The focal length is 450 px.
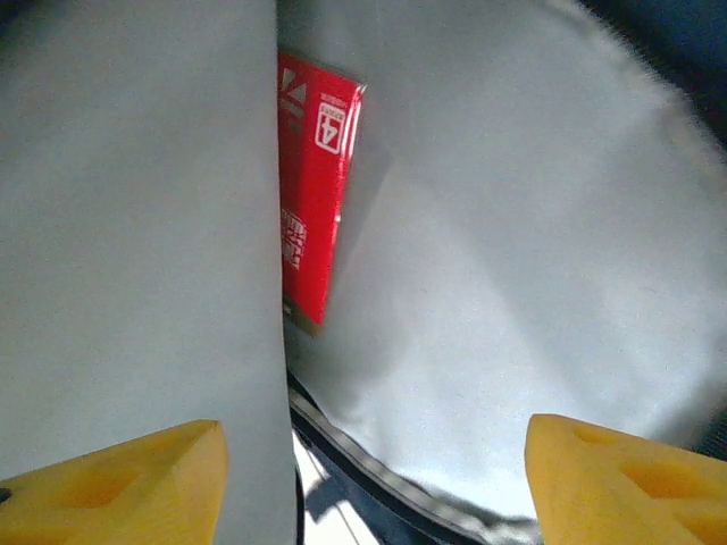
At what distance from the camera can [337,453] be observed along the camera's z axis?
0.934 ft

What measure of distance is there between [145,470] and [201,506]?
18mm

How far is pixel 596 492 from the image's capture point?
0.066m

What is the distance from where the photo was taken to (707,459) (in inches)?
2.73

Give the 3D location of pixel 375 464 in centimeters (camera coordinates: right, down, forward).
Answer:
(0.8, 11.5, 27.3)

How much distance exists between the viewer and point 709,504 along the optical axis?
0.193 feet

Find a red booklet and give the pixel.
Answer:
[317, 194]

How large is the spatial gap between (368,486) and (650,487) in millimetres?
224

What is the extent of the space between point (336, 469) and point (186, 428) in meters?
0.227

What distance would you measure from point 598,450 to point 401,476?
21.0 centimetres

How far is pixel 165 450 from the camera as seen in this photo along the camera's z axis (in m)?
0.077

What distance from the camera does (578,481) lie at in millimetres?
71

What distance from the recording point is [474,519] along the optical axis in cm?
23.1

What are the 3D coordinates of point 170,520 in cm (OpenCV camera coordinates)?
(-3.0, 3.8, 7.0)

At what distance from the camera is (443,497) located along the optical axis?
0.798 feet
